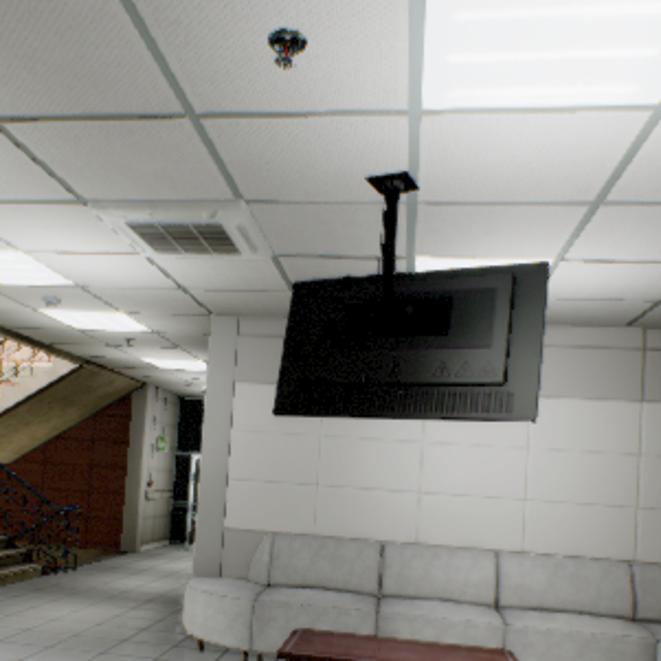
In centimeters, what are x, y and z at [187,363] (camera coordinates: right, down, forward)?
(-220, 56, 1069)

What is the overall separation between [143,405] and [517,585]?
8.99m

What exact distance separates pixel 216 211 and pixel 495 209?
1.64 meters

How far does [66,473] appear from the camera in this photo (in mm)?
13300

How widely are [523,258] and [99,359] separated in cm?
760

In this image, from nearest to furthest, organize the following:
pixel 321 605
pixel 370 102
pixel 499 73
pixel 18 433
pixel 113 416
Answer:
pixel 499 73
pixel 370 102
pixel 321 605
pixel 18 433
pixel 113 416

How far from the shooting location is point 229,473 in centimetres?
699

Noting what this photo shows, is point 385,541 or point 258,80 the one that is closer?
point 258,80

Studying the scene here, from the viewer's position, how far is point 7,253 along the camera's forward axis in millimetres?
5608

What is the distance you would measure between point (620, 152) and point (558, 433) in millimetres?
3790

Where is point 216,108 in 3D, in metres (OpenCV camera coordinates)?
(-0.52, -0.95, 3.30)

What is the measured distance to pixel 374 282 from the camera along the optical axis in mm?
4227

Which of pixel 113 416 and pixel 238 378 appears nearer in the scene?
pixel 238 378

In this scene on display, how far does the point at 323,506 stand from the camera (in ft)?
22.4

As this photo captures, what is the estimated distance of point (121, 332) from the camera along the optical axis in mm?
8570

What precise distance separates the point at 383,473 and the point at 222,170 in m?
3.83

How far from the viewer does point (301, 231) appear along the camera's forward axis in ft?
15.7

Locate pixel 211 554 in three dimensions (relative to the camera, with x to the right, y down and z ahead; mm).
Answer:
(-1210, 2290, 6800)

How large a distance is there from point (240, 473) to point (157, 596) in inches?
114

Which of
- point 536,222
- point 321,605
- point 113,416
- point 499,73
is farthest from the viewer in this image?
point 113,416

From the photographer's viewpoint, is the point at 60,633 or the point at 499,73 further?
the point at 60,633

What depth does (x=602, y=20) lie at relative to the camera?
2.64 m

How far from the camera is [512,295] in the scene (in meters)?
3.82
